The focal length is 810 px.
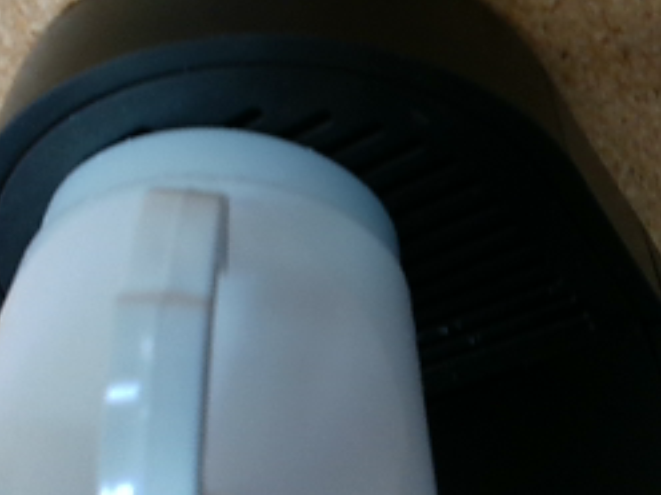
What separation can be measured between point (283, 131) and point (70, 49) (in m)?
0.036

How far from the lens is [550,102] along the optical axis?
0.455ft

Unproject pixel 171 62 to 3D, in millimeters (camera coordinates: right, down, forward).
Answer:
(-23, -27, 119)

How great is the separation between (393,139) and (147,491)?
7.8cm

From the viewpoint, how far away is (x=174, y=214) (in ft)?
0.242

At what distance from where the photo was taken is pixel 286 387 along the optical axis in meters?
0.099

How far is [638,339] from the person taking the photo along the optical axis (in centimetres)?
16.5

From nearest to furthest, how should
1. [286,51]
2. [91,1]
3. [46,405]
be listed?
1. [46,405]
2. [286,51]
3. [91,1]

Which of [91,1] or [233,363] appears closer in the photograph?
[233,363]

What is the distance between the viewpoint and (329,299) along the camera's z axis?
11.1 centimetres

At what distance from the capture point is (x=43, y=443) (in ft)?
0.306

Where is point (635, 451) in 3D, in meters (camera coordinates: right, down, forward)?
(0.057, 0.038, 0.154)

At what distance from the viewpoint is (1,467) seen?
0.094 metres

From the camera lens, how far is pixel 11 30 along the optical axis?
15.0 centimetres

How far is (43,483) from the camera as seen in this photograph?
89 millimetres

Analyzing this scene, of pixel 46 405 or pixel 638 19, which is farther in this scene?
pixel 638 19

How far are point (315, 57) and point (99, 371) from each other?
2.09 inches

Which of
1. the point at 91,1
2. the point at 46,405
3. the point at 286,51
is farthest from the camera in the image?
the point at 91,1

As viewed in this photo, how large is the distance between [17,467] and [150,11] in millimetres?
69

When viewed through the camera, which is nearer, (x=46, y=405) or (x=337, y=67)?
(x=46, y=405)

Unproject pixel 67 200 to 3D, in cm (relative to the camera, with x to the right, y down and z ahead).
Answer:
(-4.1, -0.7, 12.9)

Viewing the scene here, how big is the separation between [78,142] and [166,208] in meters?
0.062

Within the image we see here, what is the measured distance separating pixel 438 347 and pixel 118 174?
0.081 m
